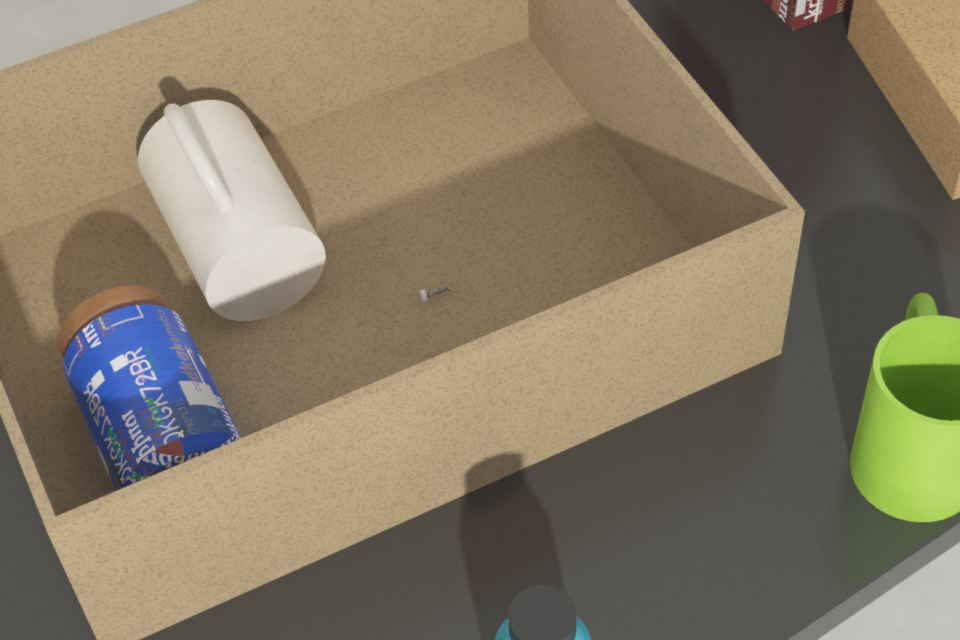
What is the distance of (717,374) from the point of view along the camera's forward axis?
3.082 ft

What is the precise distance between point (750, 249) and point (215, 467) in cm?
28.9

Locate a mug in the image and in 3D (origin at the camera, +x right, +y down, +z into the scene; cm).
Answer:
[902,440], at (20.8, 5.9, 83.8)

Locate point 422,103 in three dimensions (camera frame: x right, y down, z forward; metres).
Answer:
(-0.037, -0.138, 1.084)

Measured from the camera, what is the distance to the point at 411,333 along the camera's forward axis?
97.1 cm

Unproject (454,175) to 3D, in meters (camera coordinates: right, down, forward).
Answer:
(-0.016, -0.089, 1.045)

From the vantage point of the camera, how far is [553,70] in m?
1.098

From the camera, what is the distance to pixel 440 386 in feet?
2.701

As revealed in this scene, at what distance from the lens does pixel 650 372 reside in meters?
0.905

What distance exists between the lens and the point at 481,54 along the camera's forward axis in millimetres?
1109

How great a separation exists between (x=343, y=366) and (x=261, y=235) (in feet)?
0.290

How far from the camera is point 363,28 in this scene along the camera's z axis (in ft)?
3.426

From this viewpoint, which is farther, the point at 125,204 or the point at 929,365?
the point at 125,204

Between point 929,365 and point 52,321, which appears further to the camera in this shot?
point 52,321

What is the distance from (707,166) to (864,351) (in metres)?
0.138

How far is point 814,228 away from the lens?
101.1 cm
